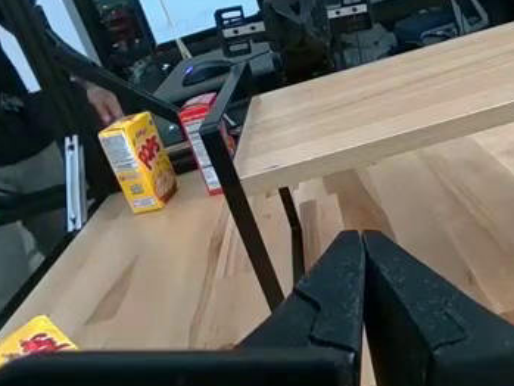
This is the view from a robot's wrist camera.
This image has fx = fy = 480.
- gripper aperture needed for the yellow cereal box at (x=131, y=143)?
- 3.0 inches
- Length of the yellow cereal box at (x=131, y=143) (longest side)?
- 5.1 inches
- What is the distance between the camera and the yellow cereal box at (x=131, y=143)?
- 24.6 inches
